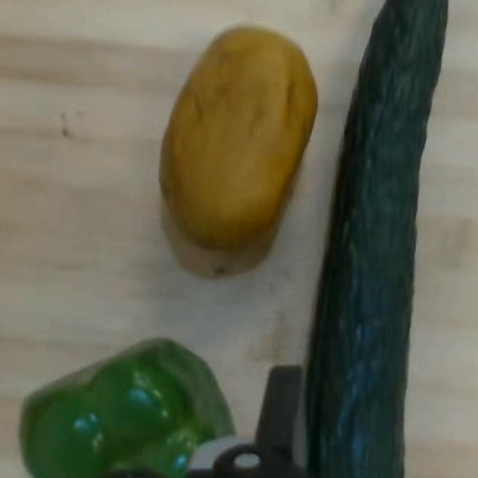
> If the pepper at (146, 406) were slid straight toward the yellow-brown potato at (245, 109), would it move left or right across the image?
Right
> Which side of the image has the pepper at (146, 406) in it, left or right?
Left
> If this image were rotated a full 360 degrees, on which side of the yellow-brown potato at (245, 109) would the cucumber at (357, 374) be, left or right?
Right
